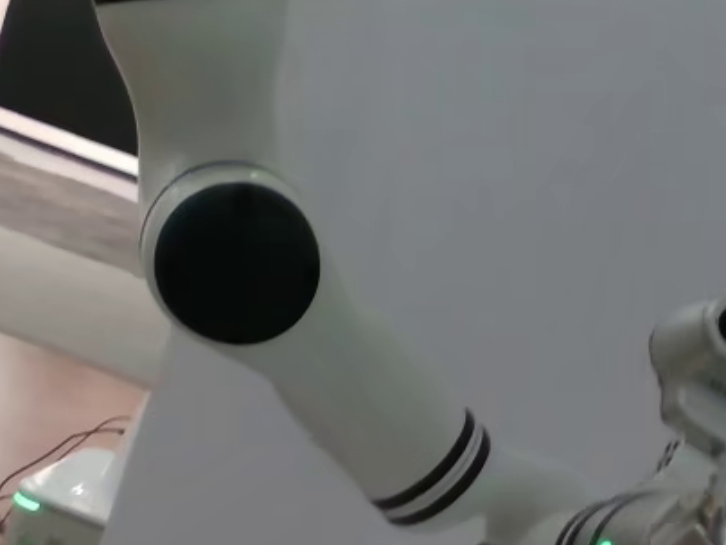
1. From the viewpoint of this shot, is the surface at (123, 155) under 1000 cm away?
yes
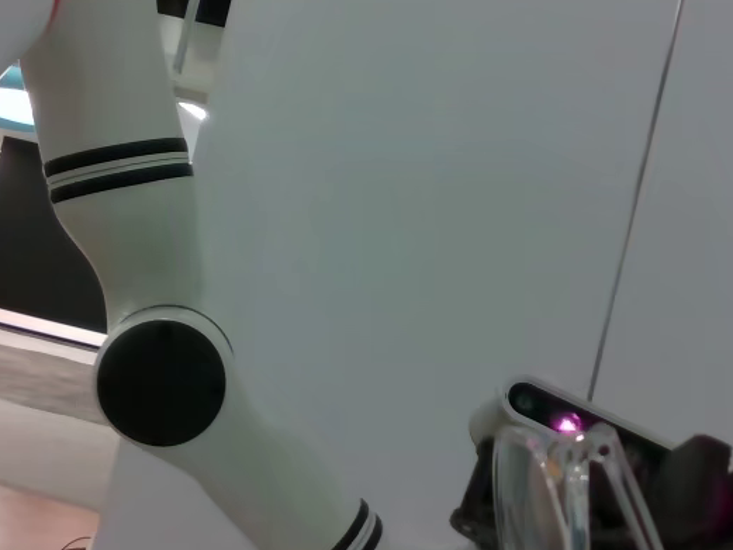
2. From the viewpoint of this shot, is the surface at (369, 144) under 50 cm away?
no
